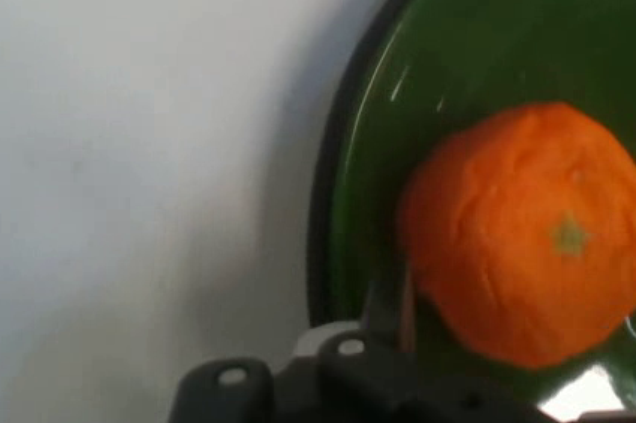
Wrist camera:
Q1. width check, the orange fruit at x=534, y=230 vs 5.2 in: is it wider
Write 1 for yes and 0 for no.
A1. 0

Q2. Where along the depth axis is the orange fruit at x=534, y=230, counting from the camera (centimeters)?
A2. 20.5

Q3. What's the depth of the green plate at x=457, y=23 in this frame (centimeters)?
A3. 24.8

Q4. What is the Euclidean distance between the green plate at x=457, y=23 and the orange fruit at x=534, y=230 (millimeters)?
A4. 69

